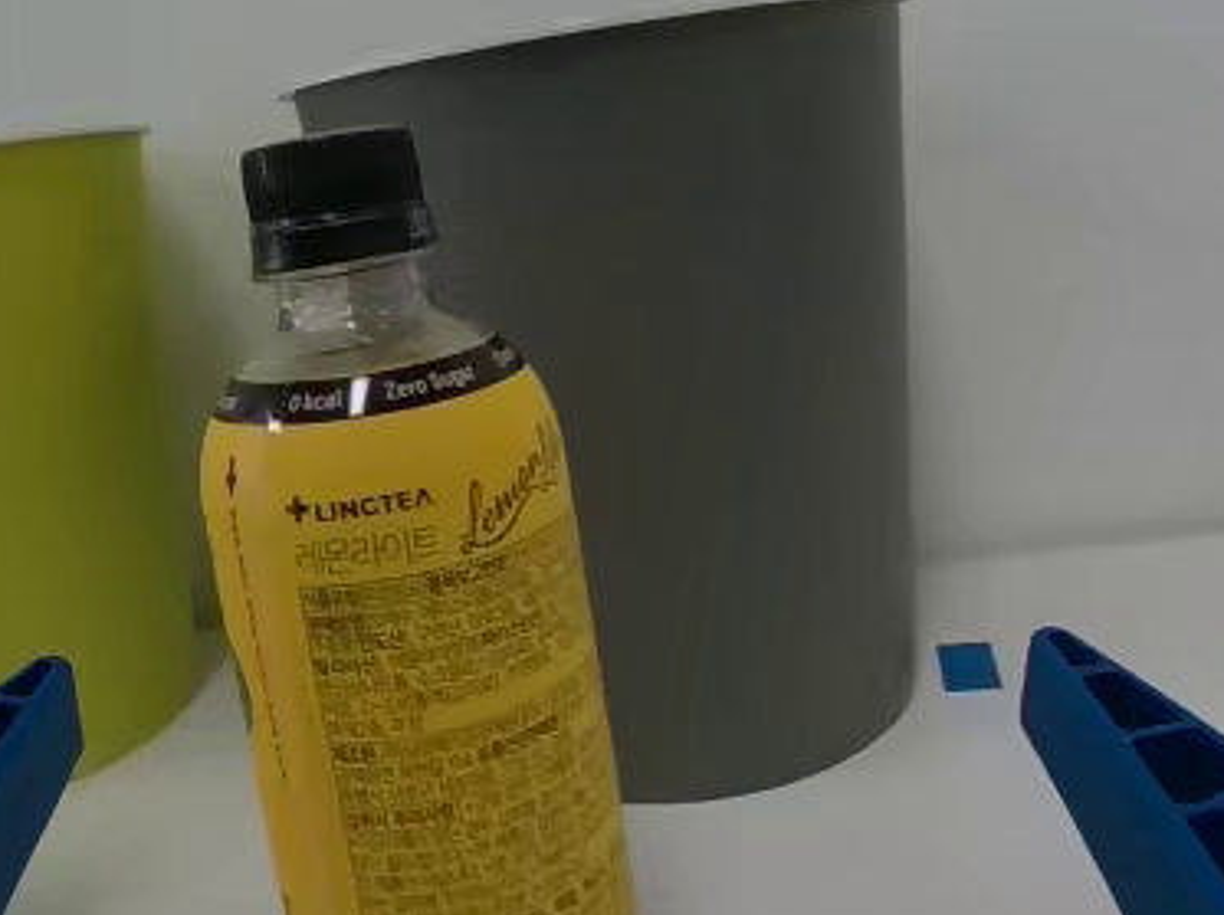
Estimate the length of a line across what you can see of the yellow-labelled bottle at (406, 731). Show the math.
Real size ≈ 6.0 cm
Endpoints: (254, 757), (604, 699)
Apparent size = √((604 − 254)² + (757 − 699)²) = 355 px
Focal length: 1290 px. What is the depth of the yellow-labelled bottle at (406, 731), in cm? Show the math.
Distance from the camera = focal length × real size ÷ apparent size = 1290 × 6.0 ÷ 355 = 21.8 cm
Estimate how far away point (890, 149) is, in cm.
38.7
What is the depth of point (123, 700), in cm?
47.6
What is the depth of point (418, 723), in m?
0.20
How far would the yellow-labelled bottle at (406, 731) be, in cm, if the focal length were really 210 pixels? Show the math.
Distance from the camera = focal length × real size ÷ apparent size = 210 × 6.0 ÷ 355 = 3.5 cm
